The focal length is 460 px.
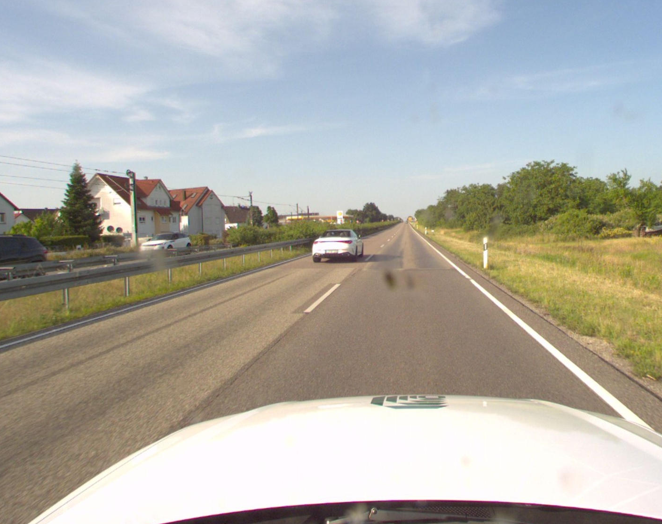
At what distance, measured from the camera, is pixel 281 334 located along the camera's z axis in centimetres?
679

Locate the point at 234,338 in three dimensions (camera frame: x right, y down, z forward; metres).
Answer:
(-1.27, 1.01, 6.70)

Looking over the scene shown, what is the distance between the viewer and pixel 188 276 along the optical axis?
604 inches

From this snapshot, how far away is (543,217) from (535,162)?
8.08m

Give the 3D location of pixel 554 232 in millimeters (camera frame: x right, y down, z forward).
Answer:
(24264, -3067, 46161)

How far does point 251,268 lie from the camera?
60.1ft

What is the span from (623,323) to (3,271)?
1362cm

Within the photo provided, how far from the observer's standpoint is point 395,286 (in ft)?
37.3

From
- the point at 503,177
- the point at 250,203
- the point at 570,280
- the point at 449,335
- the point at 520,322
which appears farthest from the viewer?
the point at 250,203

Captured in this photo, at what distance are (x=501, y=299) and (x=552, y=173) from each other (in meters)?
61.5

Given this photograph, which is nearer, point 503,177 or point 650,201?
point 650,201

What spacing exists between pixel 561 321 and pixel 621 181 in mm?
41793

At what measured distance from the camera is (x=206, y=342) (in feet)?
22.0

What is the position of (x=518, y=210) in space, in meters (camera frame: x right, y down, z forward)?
(26.78, -7.09, 61.14)

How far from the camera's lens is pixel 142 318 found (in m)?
8.68

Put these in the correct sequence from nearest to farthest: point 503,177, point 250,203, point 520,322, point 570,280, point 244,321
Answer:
point 520,322 < point 244,321 < point 570,280 < point 503,177 < point 250,203

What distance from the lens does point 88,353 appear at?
21.2 ft

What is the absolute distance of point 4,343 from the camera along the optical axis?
284 inches

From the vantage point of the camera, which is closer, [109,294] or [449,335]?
[449,335]

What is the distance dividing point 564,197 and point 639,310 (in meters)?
57.8

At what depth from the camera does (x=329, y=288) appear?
11515mm

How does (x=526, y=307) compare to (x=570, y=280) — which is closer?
(x=526, y=307)

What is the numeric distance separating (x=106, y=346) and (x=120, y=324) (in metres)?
1.65
